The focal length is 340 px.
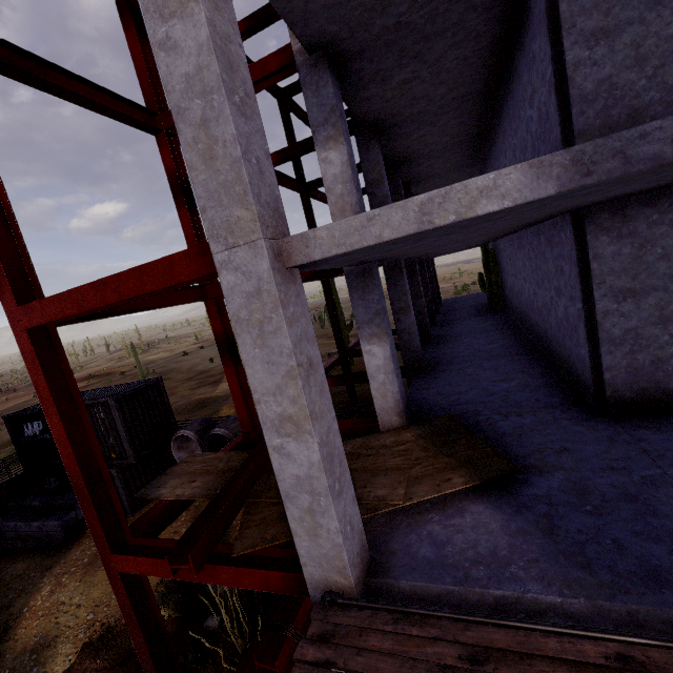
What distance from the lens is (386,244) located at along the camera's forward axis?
3.43m

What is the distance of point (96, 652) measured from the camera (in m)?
8.01

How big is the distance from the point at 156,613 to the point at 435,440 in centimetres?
583

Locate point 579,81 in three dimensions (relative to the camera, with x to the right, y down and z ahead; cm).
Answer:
(383, -402, 530)

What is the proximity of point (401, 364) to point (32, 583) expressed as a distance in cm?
2095

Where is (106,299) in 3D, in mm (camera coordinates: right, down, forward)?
(-2814, -457, 4121)

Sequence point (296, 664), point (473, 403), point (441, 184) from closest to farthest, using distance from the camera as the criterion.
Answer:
point (296, 664)
point (473, 403)
point (441, 184)

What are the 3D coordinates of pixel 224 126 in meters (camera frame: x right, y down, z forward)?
(-1.00, -1.88, 3.02)

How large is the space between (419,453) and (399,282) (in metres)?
6.07

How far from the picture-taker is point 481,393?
834 cm

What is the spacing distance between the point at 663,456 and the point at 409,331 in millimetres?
6811

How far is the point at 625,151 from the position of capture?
2.39 meters

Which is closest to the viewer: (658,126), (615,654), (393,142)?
(658,126)

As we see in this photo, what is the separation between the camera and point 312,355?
3693 mm

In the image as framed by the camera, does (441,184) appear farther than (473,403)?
Yes

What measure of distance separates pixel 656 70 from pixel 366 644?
27.3 ft

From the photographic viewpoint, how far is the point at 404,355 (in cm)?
1116

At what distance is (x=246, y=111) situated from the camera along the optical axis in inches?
128

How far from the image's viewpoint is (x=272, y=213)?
339 centimetres

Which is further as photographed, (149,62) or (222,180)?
(149,62)

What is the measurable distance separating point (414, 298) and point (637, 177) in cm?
1185

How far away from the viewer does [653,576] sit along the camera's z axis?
3258 millimetres

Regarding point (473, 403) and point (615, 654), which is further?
point (473, 403)
